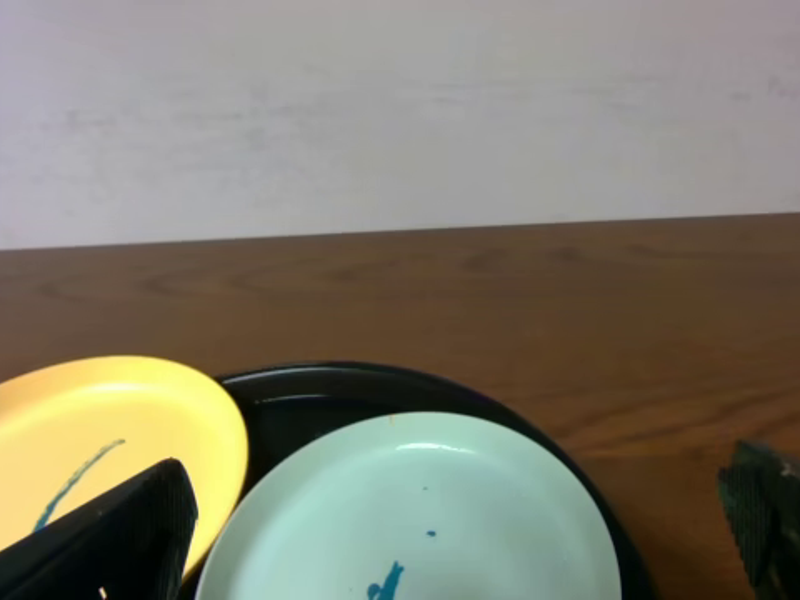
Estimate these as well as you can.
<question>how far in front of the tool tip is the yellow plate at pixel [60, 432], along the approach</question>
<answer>18.3 centimeters</answer>
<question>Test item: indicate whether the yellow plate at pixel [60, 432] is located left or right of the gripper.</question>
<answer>left</answer>
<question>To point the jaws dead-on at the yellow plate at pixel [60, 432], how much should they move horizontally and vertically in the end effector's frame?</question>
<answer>left 22.8 centimeters / down 13.4 centimeters</answer>
